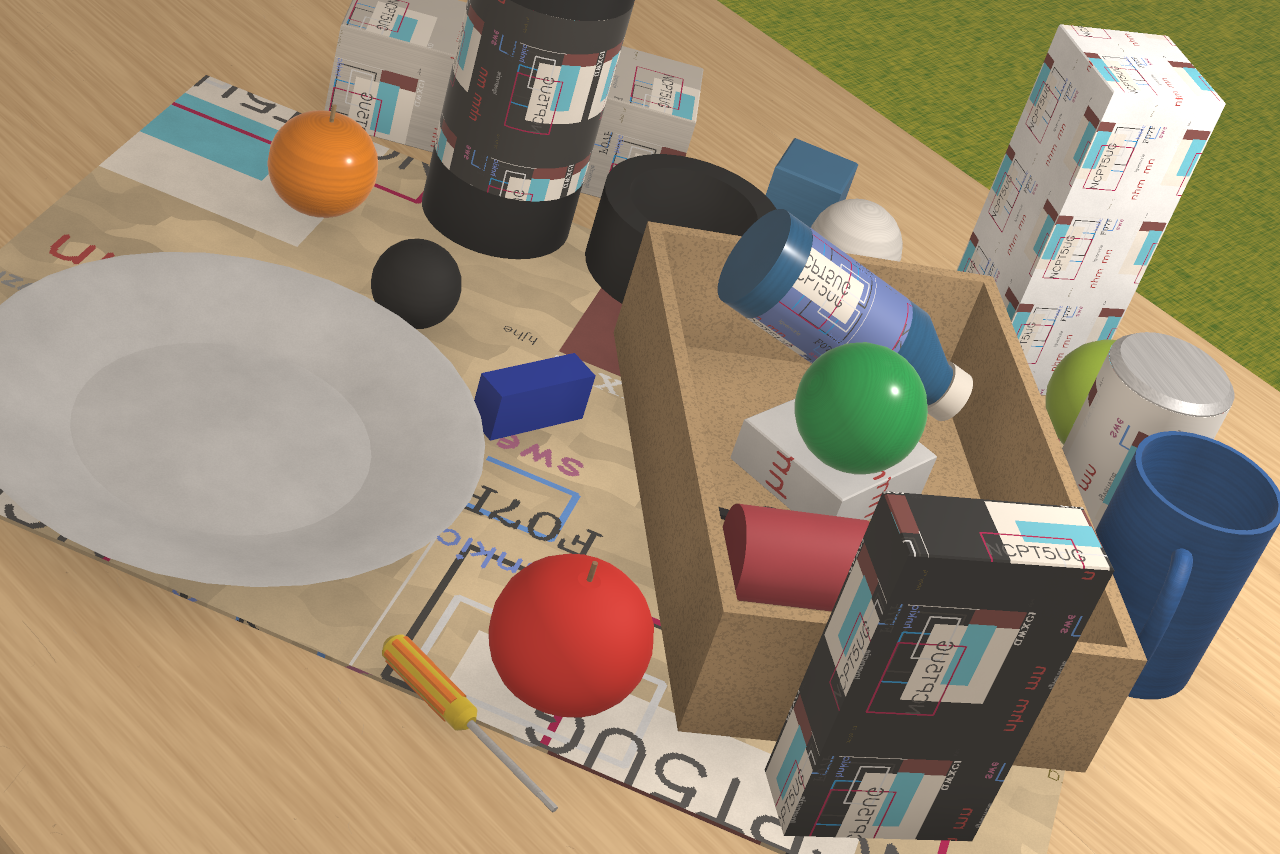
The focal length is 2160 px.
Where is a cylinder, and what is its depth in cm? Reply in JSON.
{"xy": [790, 555], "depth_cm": 101.6}
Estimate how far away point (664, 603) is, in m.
1.017
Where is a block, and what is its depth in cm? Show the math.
Position in the image: (533, 395)
Endpoints: (477, 408), (593, 381)
Span in pixels = sqrt((593 - 477)**2 + (408 - 381)**2) = 119 px
Actual span ~ 6.3 cm
Depth = focal length * actual span / span in pixels = 2160 * 6.3 / 119 = 114.4 cm
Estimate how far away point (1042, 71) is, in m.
1.189
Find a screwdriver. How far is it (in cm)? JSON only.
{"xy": [447, 700], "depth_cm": 92.8}
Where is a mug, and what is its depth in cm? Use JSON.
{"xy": [1182, 552], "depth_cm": 100.5}
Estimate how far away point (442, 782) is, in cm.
91.0
